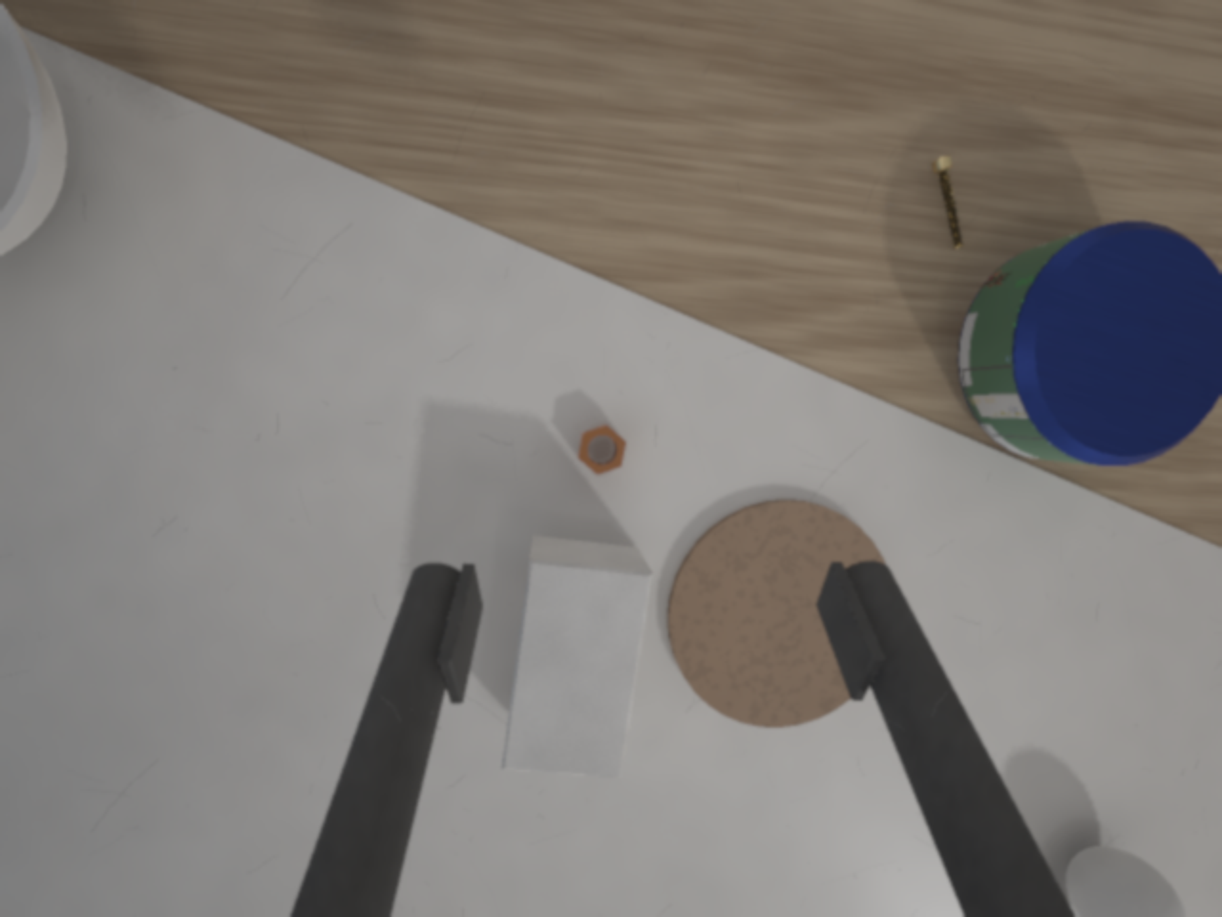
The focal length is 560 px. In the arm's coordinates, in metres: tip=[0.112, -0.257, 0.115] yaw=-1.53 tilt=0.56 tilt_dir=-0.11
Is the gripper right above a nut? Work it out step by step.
Nut: at (611, 461)
Going straight down, the gripper lands at: (607, 503)
Gap right in the image ~ 0.002 m
Gap up in the image ~ 0.017 m
Image right, in the arm's axes = (cos(yaw), sin(yaw)) = (cos(-1.53), sin(-1.53)) = (0.041, -0.999)
Image up, in the arm's axes = (-sin(yaw), cos(yaw)) = (0.999, 0.041)
Move = gap right * image right + gap up * image up = 0.002 * (0.041, -0.999) + 0.017 * (0.999, 0.041) = (0.017, -0.001) m
Target = tip + move = (0.112, -0.257) + (0.017, -0.001) = (0.129, -0.258) m
Distance to move = sqrt(0.017**2 + (-0.001)**2) = 0.017 m
Lined up (within 0.02 m)? 0.017 < 0.02, so yes
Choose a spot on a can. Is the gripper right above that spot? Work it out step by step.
Can: at (1096, 346)
Going straight down, the gripper lands at: (607, 503)
Gap right in the image ~ 0.164 m
Gap up in the image ~ 0.056 m
Image right, in the arm's axes = (cos(yaw), sin(yaw)) = (cos(-1.53), sin(-1.53)) = (0.041, -0.999)
Image up, in the arm's axes = (-sin(yaw), cos(yaw)) = (0.999, 0.041)
Move = gap right * image right + gap up * image up = 0.164 * (0.041, -0.999) + 0.056 * (0.999, 0.041) = (0.063, -0.162) m
Target = tip + move = (0.112, -0.257) + (0.063, -0.162) = (0.175, -0.419) m
Distance to move = sqrt(0.063**2 + (-0.162)**2) = 0.174 m
Lined up (within 0.02 m)? 0.174 >= 0.02, so no
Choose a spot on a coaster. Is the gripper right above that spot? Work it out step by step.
Coaster: at (762, 612)
Going straight down, the gripper lands at: (607, 503)
Gap right in the image ~ 0.060 m
Gap up in the image ~ -0.043 m
Image right, in the arm's axes = (cos(yaw), sin(yaw)) = (cos(-1.53), sin(-1.53)) = (0.041, -0.999)
Image up, in the arm's axes = (-sin(yaw), cos(yaw)) = (0.999, 0.041)
Move = gap right * image right + gap up * image up = 0.060 * (0.041, -0.999) + (-0.043) * (0.999, 0.041) = (-0.040, -0.062) m
Target = tip + move = (0.112, -0.257) + (-0.040, -0.062) = (0.072, -0.319) m
Distance to move = sqrt((-0.040)**2 + (-0.062)**2) = 0.074 m
Lined up (within 0.02 m)? 0.074 >= 0.02, so no
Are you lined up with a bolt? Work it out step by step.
Bolt: at (948, 197)
Going straight down, the gripper lands at: (607, 503)
Gap right in the image ~ 0.130 m
Gap up in the image ~ 0.115 m
Image right, in the arm's axes = (cos(yaw), sin(yaw)) = (cos(-1.53), sin(-1.53)) = (0.041, -0.999)
Image up, in the arm's axes = (-sin(yaw), cos(yaw)) = (0.999, 0.041)
Move = gap right * image right + gap up * image up = 0.130 * (0.041, -0.999) + 0.115 * (0.999, 0.041) = (0.120, -0.125) m
Target = tip + move = (0.112, -0.257) + (0.120, -0.125) = (0.232, -0.382) m
Distance to move = sqrt(0.120**2 + (-0.125)**2) = 0.173 m
Lined up (within 0.02 m)? 0.173 >= 0.02, so no
